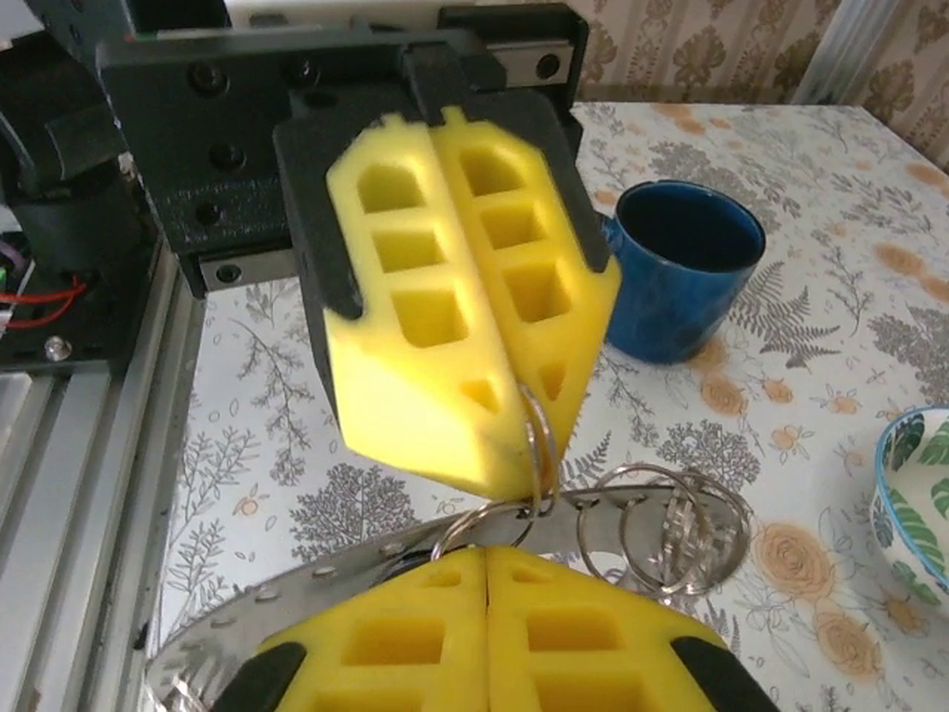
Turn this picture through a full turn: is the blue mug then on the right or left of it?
Right.
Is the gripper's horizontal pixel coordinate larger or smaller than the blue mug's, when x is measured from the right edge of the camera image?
Larger.
